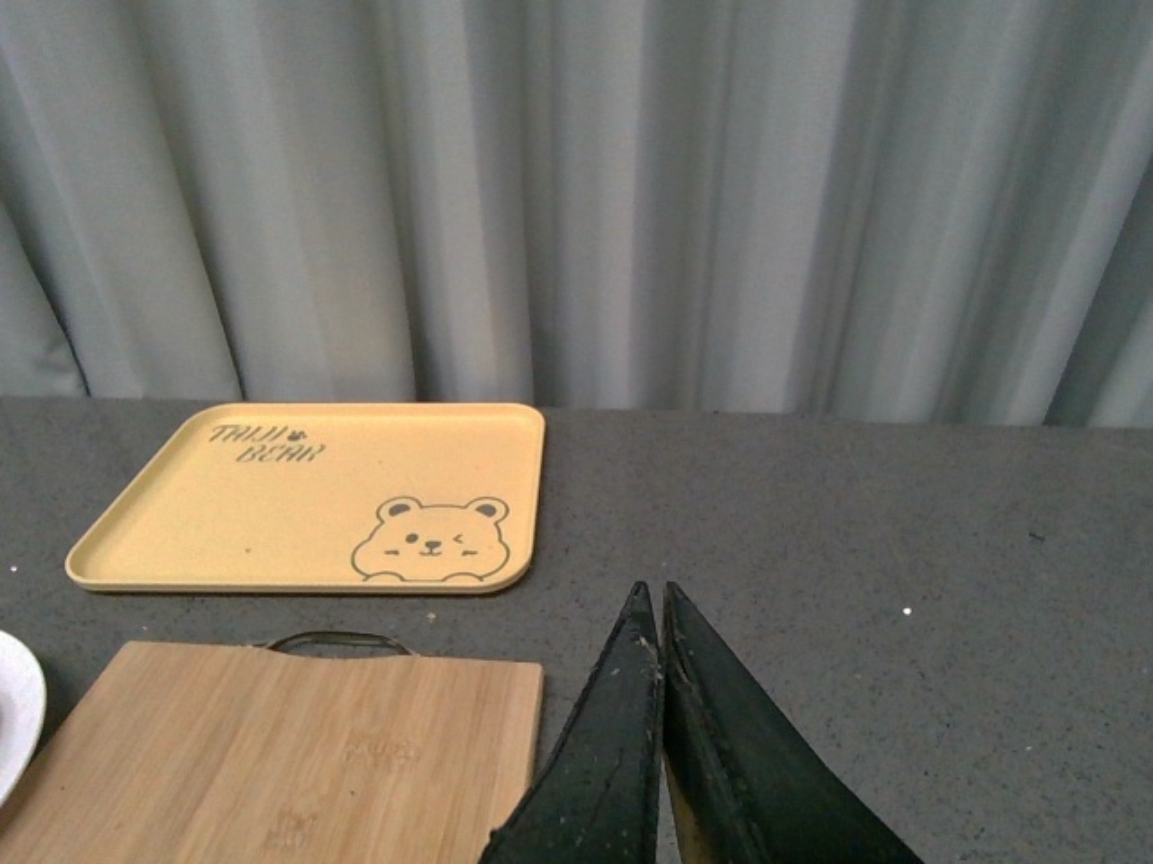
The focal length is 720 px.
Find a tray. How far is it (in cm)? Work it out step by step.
Location: (334, 499)
Edge pixels: (118, 498), (535, 498)
Apparent span = 535 - 118 = 417 px
Real span ~ 31.5 cm
Depth = focal length * real span / apparent span = 720 * 31.5 / 417 = 54.4 cm
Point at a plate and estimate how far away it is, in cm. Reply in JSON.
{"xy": [22, 679], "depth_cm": 36.6}
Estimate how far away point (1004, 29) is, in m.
0.491
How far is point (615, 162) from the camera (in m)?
0.565
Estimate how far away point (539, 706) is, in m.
0.371
